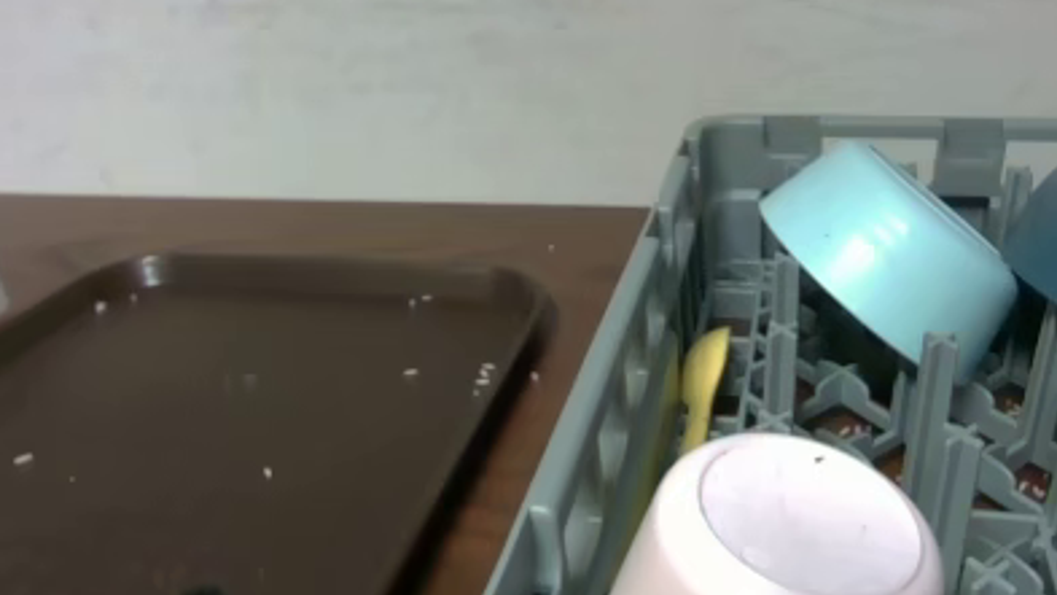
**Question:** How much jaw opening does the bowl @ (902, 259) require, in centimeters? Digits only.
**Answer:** 5.6

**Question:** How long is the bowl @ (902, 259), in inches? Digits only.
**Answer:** 4.1

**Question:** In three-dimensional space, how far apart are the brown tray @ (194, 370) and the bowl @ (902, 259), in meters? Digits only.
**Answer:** 0.363

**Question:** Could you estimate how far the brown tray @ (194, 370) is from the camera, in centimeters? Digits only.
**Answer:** 46.0

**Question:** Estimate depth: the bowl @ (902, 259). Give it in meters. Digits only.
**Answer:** 0.331

